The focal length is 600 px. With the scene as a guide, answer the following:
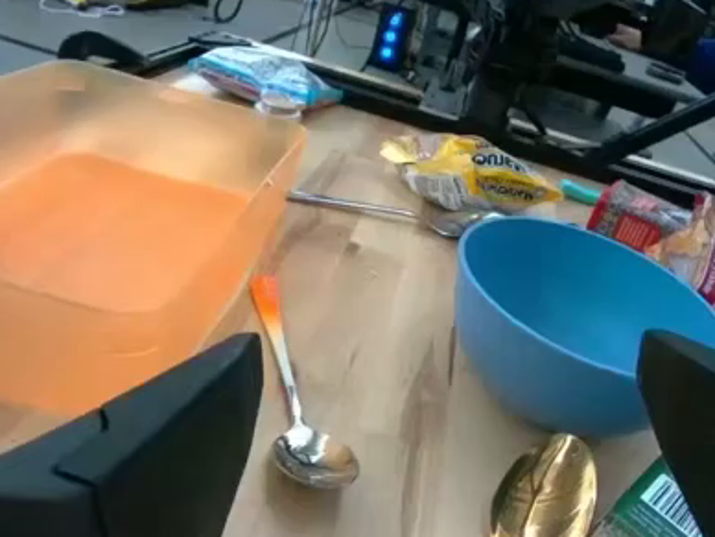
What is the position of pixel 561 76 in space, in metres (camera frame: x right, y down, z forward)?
(0.395, -0.371, 1.117)

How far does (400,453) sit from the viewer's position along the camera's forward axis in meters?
0.28

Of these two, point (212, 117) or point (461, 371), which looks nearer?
point (461, 371)

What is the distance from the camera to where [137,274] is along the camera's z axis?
1.180 feet

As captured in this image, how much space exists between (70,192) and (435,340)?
26.7 cm

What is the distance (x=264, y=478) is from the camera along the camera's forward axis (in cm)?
25.8

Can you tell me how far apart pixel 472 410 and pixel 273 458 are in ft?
0.38

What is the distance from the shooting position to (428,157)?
1.729 ft

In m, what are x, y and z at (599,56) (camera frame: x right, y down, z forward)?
(0.472, -0.412, 1.115)

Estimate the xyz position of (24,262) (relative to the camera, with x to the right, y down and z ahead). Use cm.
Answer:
(-18.5, -0.3, 34.5)

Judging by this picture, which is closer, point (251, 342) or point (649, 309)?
point (251, 342)

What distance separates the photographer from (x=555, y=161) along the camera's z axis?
0.71m

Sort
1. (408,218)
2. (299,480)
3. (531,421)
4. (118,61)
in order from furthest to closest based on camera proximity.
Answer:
(118,61), (408,218), (531,421), (299,480)

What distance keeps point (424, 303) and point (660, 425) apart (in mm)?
300

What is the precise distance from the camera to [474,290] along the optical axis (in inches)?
11.32

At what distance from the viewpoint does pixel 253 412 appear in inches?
4.05

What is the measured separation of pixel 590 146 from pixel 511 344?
55.2 centimetres

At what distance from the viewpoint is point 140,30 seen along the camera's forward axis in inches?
152.28

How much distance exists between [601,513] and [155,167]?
385 mm

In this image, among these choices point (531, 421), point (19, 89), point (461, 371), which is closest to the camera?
point (531, 421)

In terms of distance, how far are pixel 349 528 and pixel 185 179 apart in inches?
12.32

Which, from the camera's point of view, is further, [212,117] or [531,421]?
[212,117]

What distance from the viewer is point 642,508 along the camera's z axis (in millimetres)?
227
